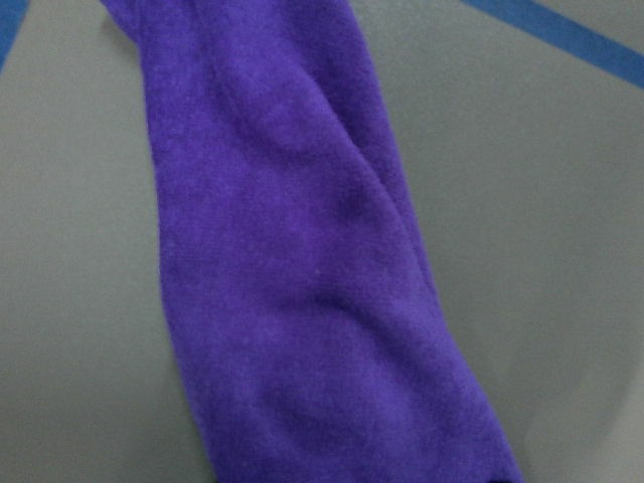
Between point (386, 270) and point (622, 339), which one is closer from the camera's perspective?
point (386, 270)

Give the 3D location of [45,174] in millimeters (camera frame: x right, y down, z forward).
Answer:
(-85, -20, 143)

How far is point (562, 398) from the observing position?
15.7 centimetres

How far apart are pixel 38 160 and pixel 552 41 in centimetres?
16.7

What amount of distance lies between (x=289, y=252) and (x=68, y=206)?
0.070m

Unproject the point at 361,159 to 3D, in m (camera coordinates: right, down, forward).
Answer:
(0.011, -0.023, 0.133)

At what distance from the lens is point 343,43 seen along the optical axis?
0.135 meters

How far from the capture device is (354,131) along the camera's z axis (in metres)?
0.138

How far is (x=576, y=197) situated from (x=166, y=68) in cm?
13.6

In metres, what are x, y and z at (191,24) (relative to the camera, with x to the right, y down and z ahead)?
(-0.038, -0.063, 0.136)

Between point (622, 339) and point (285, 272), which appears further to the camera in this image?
point (622, 339)

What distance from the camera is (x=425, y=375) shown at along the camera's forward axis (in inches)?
5.36

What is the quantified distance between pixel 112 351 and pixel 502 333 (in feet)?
0.414

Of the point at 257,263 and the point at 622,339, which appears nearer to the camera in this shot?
the point at 257,263

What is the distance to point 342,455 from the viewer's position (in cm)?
13.5

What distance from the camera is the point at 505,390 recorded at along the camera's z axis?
0.156m

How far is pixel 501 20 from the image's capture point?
5.89 inches

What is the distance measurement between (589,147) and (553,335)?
6.4 cm

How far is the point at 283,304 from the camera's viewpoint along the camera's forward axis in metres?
0.136

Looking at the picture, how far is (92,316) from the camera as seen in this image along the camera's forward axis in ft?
0.477

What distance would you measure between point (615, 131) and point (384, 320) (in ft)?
0.331
